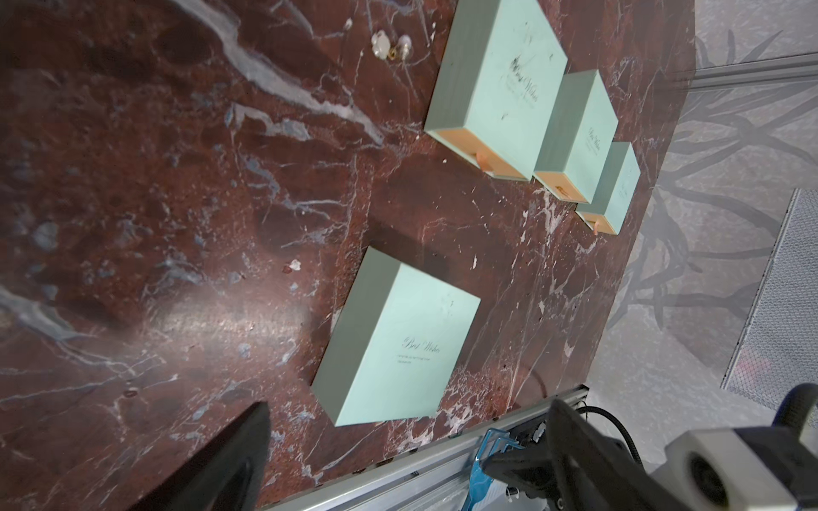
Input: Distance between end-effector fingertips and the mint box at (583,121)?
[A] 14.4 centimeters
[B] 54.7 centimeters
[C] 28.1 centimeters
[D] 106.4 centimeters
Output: C
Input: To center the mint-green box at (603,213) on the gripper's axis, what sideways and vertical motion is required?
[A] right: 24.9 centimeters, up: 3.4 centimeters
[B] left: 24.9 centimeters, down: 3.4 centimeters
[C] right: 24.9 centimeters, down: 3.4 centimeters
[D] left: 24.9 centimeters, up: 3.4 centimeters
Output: C
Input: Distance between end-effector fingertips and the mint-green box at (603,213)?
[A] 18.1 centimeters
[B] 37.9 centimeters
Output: B
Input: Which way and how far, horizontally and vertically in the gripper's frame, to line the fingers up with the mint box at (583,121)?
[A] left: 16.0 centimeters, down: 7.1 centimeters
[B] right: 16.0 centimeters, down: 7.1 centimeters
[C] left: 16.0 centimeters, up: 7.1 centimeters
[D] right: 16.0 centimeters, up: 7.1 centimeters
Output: D
